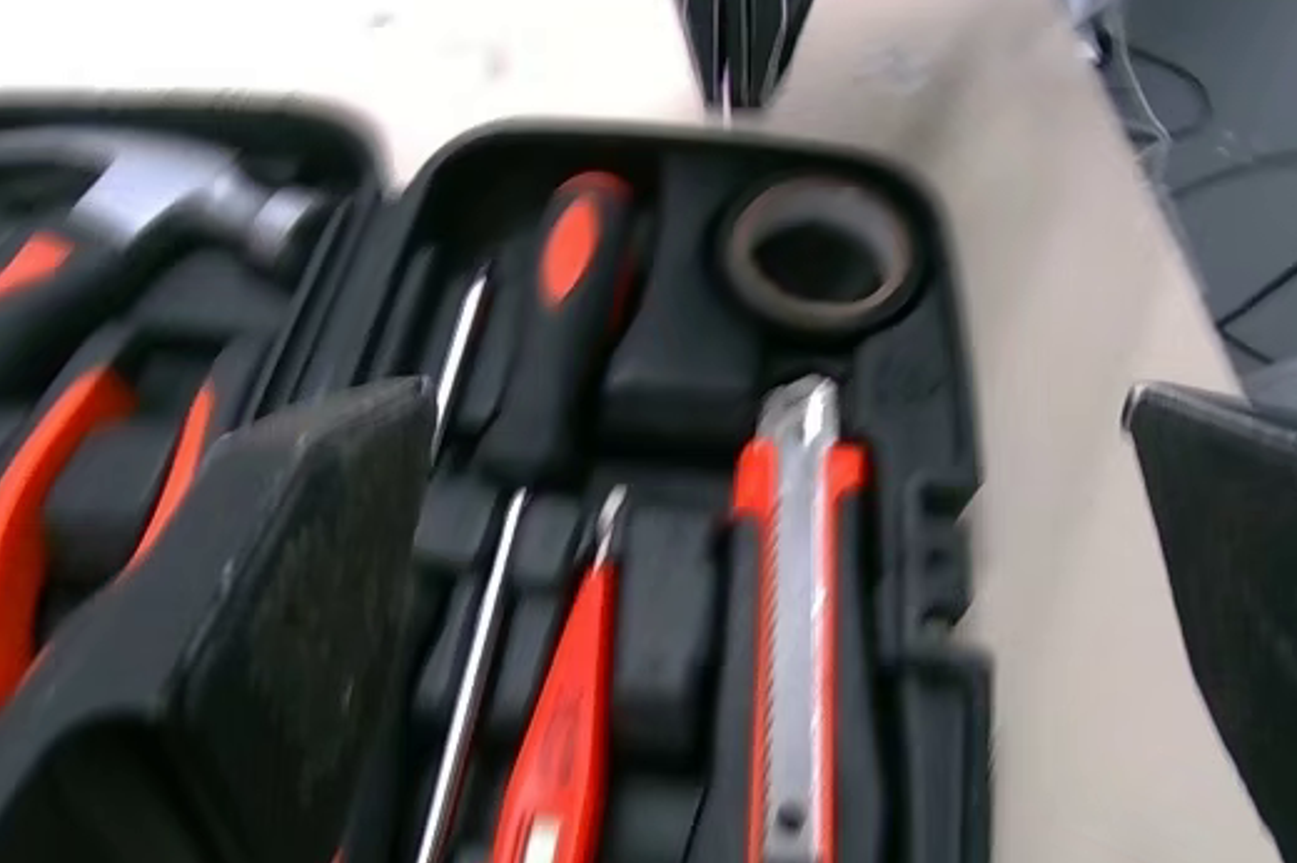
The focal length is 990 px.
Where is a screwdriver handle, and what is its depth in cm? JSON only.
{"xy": [579, 273], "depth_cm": 23.3}
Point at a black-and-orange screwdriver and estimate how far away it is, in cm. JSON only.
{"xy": [547, 829], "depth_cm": 17.1}
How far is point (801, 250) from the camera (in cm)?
24.6
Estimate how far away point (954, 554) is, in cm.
19.6
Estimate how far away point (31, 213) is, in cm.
25.3
